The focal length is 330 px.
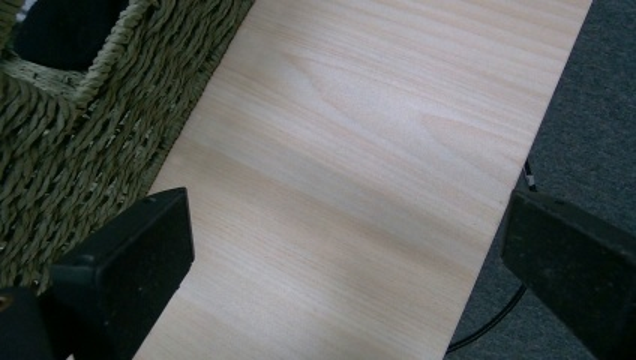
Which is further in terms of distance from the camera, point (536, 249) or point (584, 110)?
point (584, 110)

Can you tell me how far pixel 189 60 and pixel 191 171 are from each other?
6.2cm

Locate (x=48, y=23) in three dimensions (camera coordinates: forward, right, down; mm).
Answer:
(187, -155, -91)

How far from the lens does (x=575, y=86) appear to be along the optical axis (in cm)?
79.0

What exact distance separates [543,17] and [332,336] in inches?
8.19

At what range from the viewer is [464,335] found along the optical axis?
773 mm

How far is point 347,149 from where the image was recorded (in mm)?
181

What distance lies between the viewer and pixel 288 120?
7.41 inches

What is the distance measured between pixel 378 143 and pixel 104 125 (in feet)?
0.434

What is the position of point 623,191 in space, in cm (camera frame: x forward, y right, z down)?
(74.5, 70.3, 2.6)

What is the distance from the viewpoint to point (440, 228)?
16.9 centimetres

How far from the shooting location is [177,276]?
0.275 ft

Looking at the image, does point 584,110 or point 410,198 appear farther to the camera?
point 584,110

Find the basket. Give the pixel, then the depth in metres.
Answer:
(92, 126), 0.135 metres

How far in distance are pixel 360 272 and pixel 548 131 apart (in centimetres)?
83.4

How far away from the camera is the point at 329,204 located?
17.8 centimetres

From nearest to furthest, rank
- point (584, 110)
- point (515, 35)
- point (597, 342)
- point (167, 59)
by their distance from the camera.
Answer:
point (597, 342) → point (167, 59) → point (515, 35) → point (584, 110)

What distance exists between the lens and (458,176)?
172 mm
